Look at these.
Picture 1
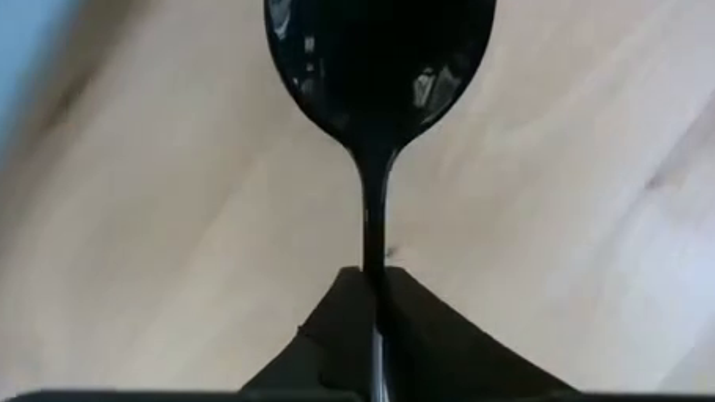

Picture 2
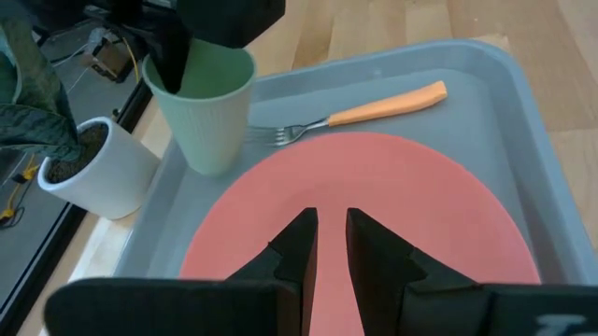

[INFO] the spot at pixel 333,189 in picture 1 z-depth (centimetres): 13.0
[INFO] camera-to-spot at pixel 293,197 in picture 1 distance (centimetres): 12.8
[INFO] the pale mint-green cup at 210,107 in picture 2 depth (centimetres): 21.4
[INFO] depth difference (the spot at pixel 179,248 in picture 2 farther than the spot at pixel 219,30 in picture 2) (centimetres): 12.1
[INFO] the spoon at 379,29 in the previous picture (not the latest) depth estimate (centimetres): 9.1
